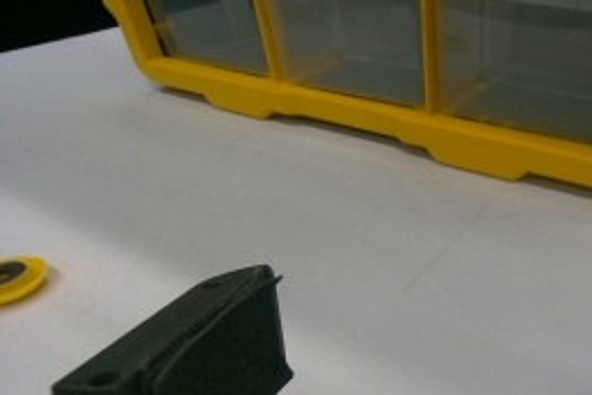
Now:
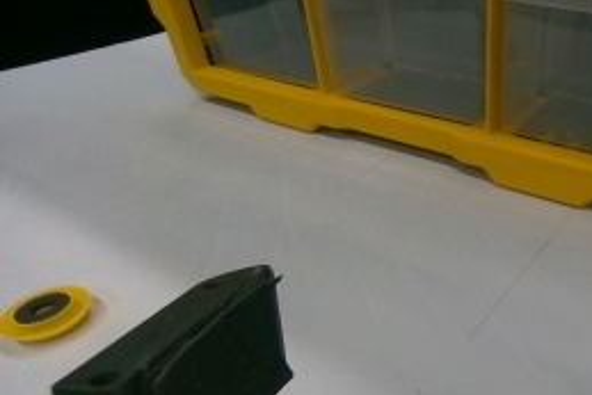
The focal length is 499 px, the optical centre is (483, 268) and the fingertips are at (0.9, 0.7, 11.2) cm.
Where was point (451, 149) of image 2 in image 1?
[396, 131]
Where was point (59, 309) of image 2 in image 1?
[14, 276]
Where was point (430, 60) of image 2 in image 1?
[374, 47]
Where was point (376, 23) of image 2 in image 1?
[326, 18]
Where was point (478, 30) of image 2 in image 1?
[415, 20]
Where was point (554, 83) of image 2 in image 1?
[494, 70]
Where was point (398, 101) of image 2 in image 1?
[347, 88]
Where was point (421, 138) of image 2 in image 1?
[368, 121]
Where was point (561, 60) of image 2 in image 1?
[500, 50]
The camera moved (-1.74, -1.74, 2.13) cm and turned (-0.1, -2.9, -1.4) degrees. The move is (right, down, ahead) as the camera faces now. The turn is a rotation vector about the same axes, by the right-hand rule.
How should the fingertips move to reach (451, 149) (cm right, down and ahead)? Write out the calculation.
In image 1: (396, 131)
Lens distortion: small
With the camera's turn undone = (396, 131) rotated by (0.1, 2.9, 1.4) degrees = (425, 129)
Parallax in x = 425 − 451 = -26 px
Pixels from centre = 425 − 483 = -58 px
Depth = (focal length × move right − pixels from centre × move ahead) / parallax = (499 × (-1.74) − (-58) × 2.13) / (-26) = (-868.26 − (-123.54)) / (-26) = -744.72 / (-26) = 28.6 cm
Right of the camera = (x − centre x) × depth / focal length = (451 − 483) × 28.6 / 499 = -1.8 cm
Down from the camera = (y − centre y) × depth / focal length = (149 − 268) × 28.6 / 499 = -6.8 cm
From the fingertips = (right, down, depth) − fingertips = (-1.8, -6.8, 28.6) − (0.9, 0.7, 11.2) = (-2.7, -7.5, 17.4) cm
Would closing now pinch that exact spot? no
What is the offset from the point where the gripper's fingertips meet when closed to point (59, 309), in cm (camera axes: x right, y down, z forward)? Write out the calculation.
In image 1: (14, 276)
Lens distortion: small
With the camera's turn undone = (14, 276) rotated by (0.1, 2.9, 1.4) degrees = (59, 264)
Parallax in y = 264 − 309 = -45 px
Pixels from centre = 264 − 268 = -4 px
Depth = (focal length × move down − pixels from centre × move ahead) / parallax = (499 × (-1.74) − (-4) × 2.13) / (-45) = (-868.26 − (-8.52)) / (-45) = -859.74 / (-45) = 19.1 cm
Right of the camera ≈ -16.5 cm
Down from the camera ≈ 1.6 cm
From the fingertips = (right, down, depth) − fingertips = (-16.5, 1.6, 19.1) − (0.9, 0.7, 11.2) = (-17.4, 0.9, 7.9) cm
Would closing now pinch that exact spot? no
